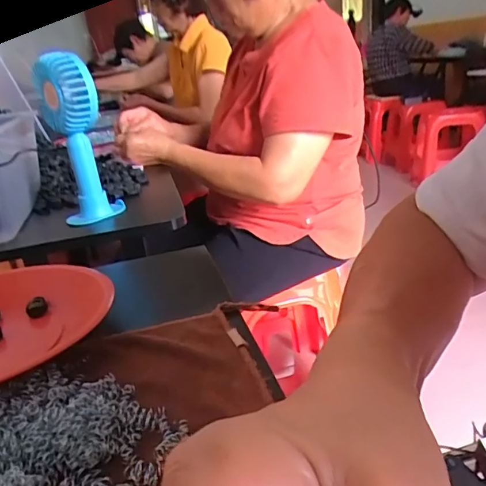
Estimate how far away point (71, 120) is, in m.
0.604
